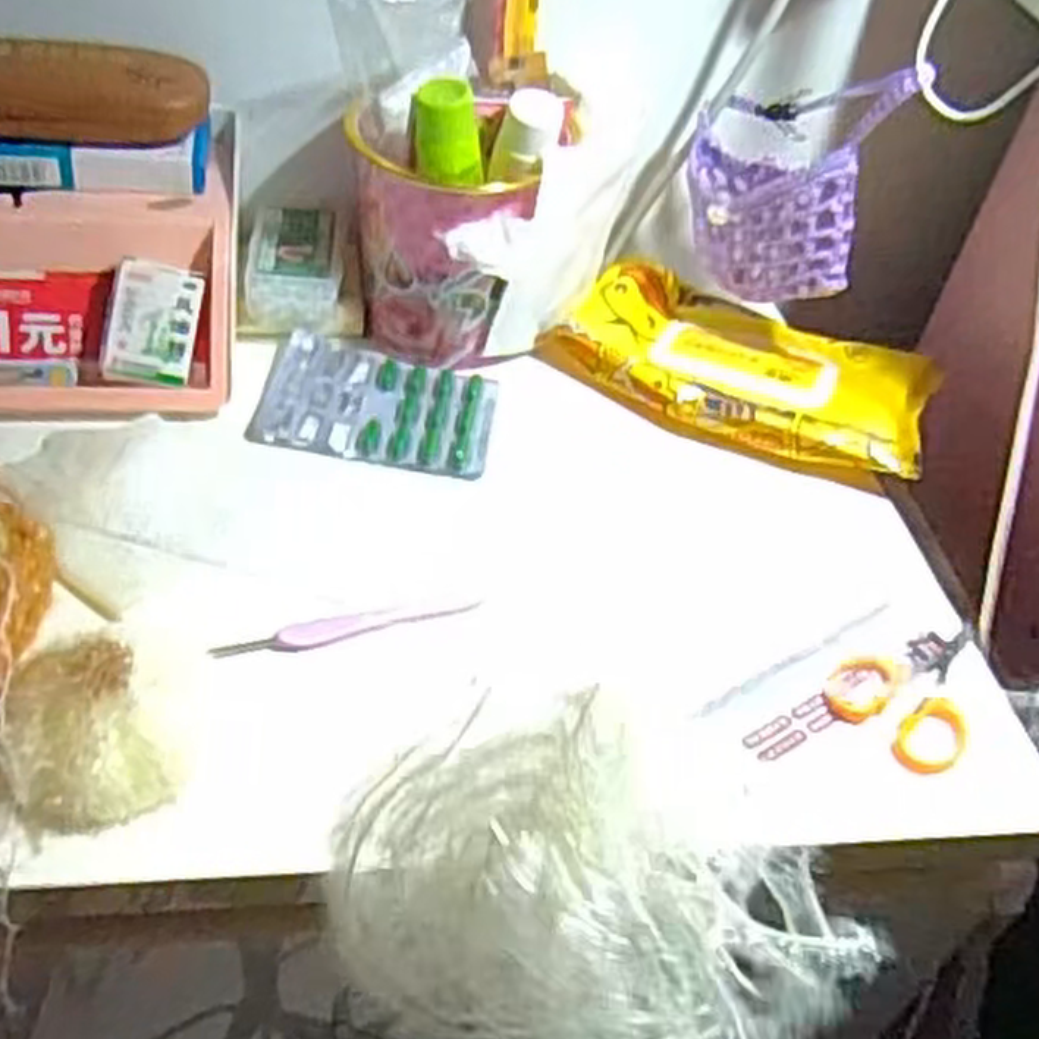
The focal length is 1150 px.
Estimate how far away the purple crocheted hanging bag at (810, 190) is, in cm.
58.2
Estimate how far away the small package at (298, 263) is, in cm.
63.4
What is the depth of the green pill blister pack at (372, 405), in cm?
60.0
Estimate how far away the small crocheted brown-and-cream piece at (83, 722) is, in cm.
41.5
